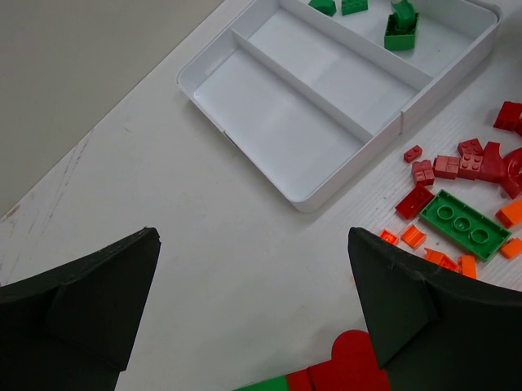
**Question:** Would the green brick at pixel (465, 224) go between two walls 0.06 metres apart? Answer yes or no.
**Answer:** Yes.

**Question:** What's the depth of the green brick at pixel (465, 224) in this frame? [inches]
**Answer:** About 10.8 inches.

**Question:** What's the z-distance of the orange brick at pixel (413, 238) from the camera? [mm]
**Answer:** About 288 millimetres.

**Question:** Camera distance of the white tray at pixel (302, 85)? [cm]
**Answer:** About 37.1 centimetres.

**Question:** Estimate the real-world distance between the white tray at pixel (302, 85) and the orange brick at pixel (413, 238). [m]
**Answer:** About 0.209 metres.

